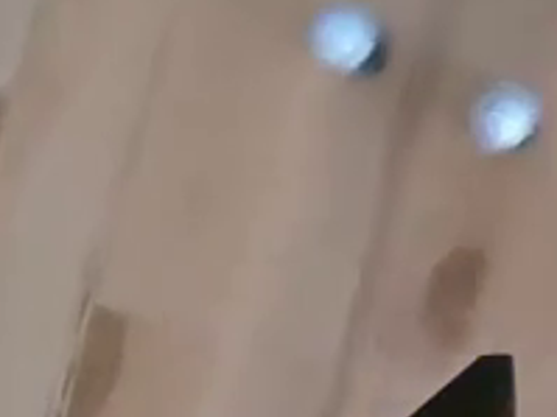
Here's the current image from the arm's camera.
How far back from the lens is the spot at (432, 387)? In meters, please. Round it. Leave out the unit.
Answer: 0.30
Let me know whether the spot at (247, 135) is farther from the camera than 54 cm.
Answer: no
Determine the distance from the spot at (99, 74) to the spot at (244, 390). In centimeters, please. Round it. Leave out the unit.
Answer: 11
